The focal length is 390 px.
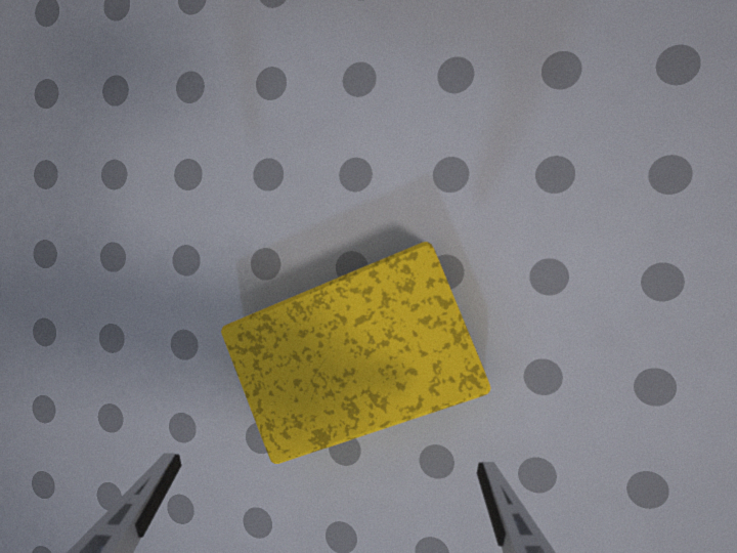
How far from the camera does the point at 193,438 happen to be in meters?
0.23

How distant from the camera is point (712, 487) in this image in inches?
7.13

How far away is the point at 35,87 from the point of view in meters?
0.24

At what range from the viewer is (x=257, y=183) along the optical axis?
0.715ft

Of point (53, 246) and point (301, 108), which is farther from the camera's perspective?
point (53, 246)

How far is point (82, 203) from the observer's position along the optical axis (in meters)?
0.24

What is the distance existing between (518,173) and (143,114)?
0.21 m

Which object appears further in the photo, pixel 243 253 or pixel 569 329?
pixel 243 253

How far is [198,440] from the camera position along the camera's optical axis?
9.06 inches

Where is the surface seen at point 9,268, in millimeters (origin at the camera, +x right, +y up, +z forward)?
(-230, 5, 252)

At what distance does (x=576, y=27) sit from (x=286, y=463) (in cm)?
26.7

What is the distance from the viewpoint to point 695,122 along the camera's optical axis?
0.18m

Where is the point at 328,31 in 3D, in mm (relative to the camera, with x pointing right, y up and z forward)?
(-21, 130, 208)

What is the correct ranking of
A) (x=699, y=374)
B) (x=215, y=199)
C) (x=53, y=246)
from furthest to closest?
(x=53, y=246) > (x=215, y=199) > (x=699, y=374)

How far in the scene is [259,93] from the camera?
0.22 m

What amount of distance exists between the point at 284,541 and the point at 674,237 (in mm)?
255

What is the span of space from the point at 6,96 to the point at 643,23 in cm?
36.1

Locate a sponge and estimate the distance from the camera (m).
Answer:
(355, 355), 0.184 m
